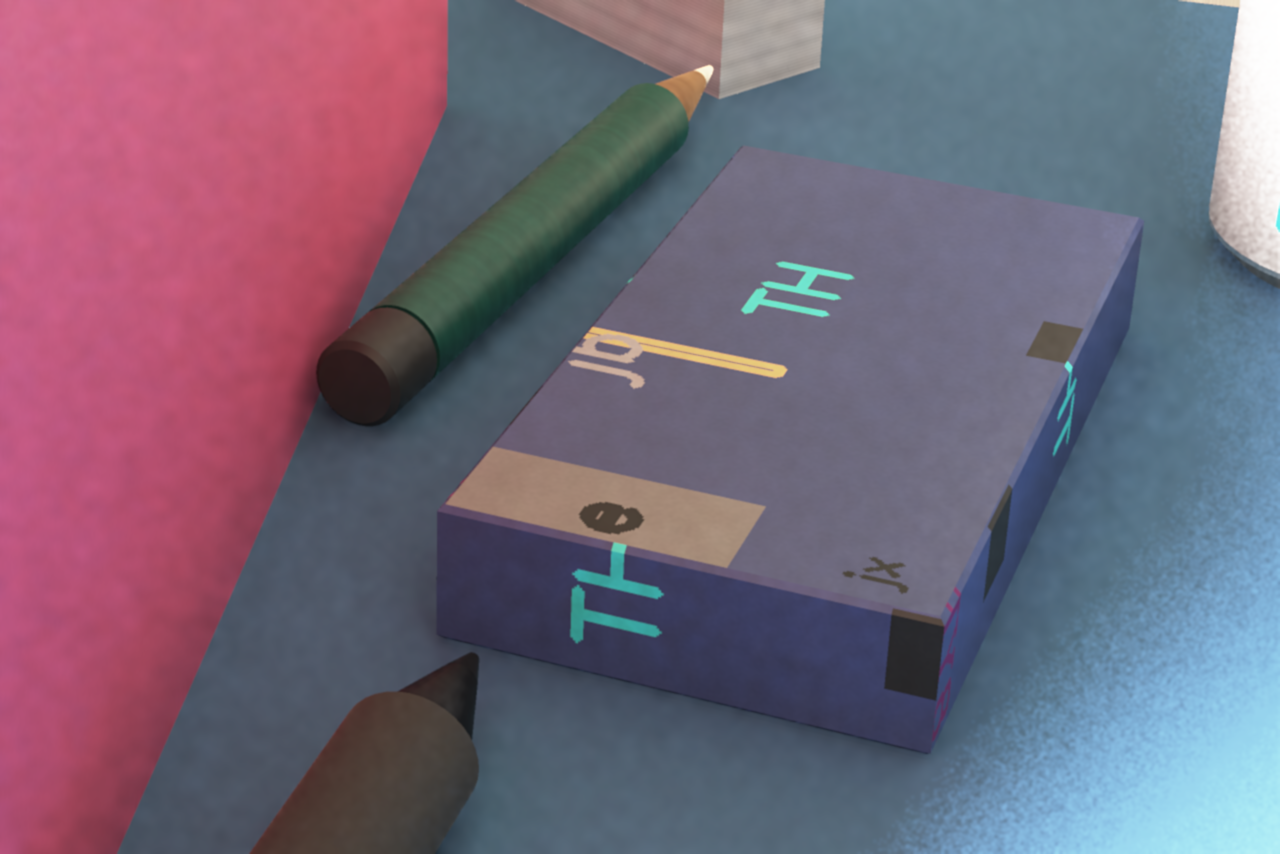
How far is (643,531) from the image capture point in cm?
35.7

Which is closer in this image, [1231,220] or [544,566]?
[544,566]

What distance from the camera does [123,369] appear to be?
12.37 inches

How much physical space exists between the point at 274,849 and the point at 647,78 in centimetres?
26.1

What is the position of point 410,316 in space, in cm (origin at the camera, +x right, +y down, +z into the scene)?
(-3.4, -1.6, 42.1)

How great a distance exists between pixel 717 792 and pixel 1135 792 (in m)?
0.052

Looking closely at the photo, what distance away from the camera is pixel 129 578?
32.5 cm

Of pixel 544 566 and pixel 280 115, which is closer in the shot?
pixel 544 566

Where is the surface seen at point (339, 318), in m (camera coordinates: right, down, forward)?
(-0.046, -0.017, 0.437)

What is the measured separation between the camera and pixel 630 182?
1.576ft

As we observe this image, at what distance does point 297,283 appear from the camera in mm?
404

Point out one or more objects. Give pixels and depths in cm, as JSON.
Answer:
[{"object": "marker", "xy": [504, 252], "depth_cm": 44.3}]

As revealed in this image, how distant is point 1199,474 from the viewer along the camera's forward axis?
41.6 centimetres

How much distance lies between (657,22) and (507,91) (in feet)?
0.106

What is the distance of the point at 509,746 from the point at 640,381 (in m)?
0.063

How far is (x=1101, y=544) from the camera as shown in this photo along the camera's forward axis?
398mm

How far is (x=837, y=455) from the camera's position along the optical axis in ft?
1.233
